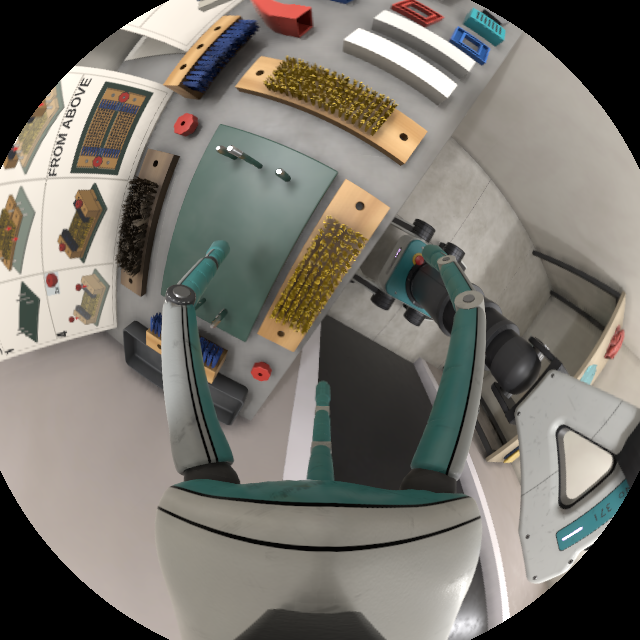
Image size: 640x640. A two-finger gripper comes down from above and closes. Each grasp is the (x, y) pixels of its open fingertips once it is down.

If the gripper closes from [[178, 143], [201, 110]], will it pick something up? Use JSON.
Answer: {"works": true}

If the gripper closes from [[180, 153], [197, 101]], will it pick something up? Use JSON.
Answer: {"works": false, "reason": "blocked"}

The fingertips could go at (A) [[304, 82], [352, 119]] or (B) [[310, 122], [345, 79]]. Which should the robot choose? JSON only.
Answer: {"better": "B", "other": "too_narrow"}

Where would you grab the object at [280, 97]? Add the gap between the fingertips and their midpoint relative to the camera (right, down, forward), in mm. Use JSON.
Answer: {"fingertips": [[327, 135], [369, 87]], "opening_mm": 83, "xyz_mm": [30, -216, 141]}

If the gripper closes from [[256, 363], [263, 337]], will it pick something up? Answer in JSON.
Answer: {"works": false, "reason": "finger_hits_object"}

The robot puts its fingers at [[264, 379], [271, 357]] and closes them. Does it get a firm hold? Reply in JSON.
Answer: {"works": true}

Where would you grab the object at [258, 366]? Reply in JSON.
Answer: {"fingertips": [[247, 361], [277, 373]]}

